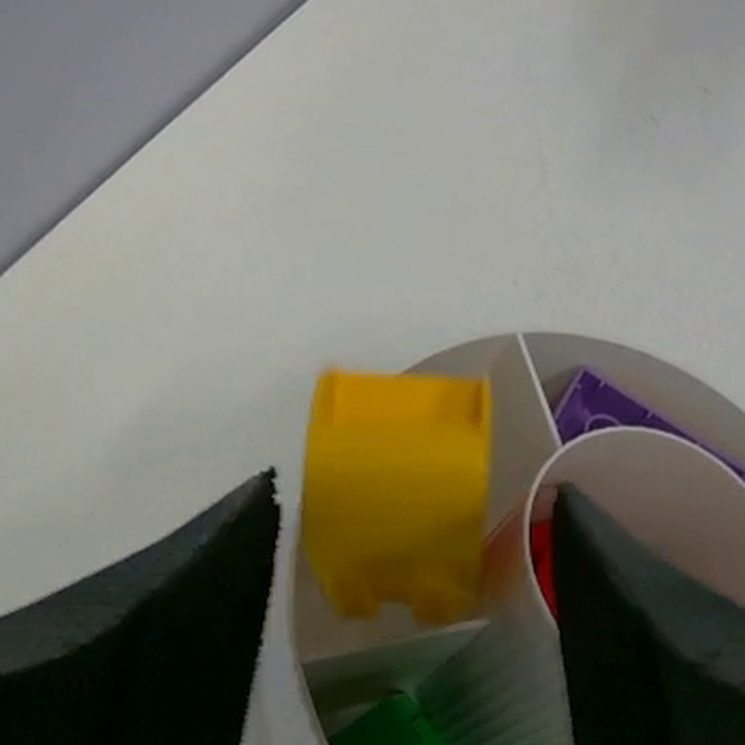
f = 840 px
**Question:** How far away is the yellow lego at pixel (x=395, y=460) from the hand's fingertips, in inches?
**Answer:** ~0.4 inches

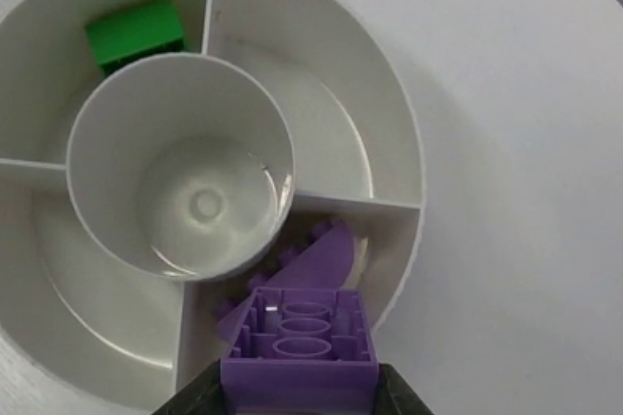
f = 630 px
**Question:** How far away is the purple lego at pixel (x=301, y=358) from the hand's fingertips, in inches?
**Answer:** ~0.6 inches

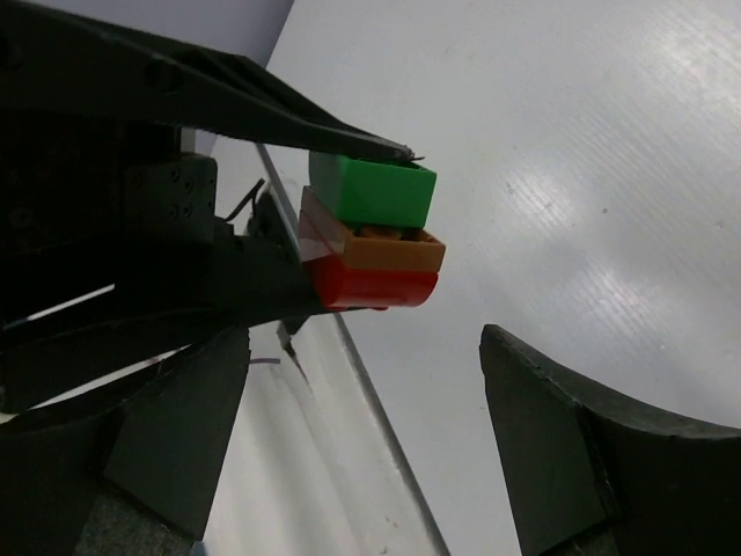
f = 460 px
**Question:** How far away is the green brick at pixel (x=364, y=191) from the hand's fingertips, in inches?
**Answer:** ~1.8 inches

